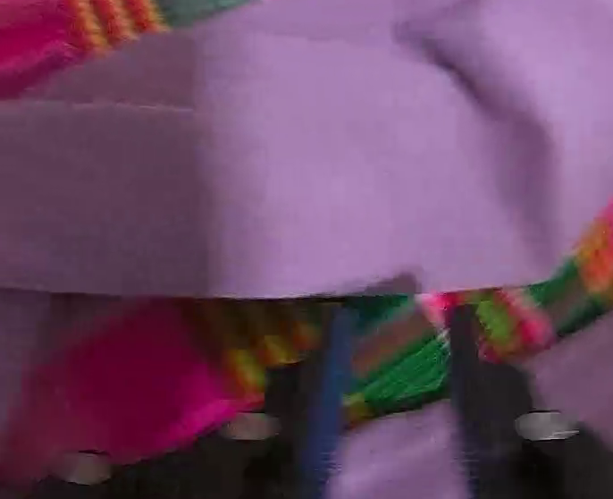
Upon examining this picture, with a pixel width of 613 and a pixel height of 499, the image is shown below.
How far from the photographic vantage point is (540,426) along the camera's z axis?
0.252 feet

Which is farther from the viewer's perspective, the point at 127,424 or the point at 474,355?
the point at 127,424

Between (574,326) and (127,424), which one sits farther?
(574,326)

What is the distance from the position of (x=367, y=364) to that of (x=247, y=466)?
0.345ft

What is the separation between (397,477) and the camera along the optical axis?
0.164 metres

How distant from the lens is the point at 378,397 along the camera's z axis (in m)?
0.173

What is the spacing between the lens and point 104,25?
17.2cm

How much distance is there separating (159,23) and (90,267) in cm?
9.9

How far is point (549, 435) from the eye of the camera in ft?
0.242

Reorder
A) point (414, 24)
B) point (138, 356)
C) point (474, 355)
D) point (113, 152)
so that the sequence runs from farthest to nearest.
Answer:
point (414, 24)
point (138, 356)
point (113, 152)
point (474, 355)

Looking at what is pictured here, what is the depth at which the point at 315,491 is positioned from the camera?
7.4 cm

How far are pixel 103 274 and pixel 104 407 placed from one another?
39mm

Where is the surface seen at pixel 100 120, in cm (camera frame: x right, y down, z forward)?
(-4.9, -2.8, 12.1)

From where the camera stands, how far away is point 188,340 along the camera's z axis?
15.6 centimetres

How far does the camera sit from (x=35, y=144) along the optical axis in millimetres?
116

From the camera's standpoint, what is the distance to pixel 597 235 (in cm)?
23.9

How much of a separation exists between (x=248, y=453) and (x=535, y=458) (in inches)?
1.63

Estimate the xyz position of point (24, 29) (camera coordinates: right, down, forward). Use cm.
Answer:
(-9.9, -6.9, 15.9)

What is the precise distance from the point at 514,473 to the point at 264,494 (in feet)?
0.119

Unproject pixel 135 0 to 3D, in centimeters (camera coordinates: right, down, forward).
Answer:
(-6.5, -8.7, 18.0)

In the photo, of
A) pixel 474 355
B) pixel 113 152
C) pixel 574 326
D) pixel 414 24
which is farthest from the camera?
pixel 574 326

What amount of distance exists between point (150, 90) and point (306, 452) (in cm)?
10.8

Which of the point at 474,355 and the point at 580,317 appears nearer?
the point at 474,355
